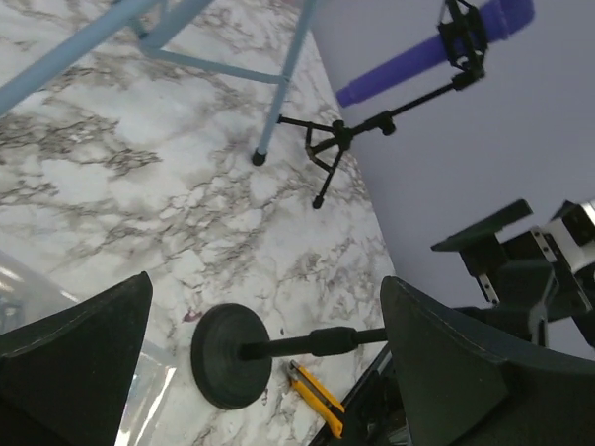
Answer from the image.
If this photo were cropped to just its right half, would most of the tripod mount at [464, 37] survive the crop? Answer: yes
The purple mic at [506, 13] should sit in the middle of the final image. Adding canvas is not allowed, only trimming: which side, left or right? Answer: left
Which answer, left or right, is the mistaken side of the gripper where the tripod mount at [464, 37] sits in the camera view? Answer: left
